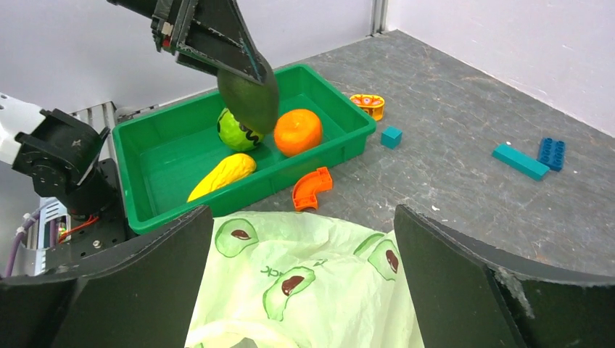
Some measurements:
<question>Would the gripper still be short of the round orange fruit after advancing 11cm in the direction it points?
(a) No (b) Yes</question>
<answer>(b)</answer>
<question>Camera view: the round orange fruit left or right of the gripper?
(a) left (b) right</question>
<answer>(a)</answer>
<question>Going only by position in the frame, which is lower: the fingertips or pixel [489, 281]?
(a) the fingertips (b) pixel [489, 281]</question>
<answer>(b)</answer>
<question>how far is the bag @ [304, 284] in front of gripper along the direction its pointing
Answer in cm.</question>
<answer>1.1cm.</answer>
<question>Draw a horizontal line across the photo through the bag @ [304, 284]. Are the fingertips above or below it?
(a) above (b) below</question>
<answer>(a)</answer>
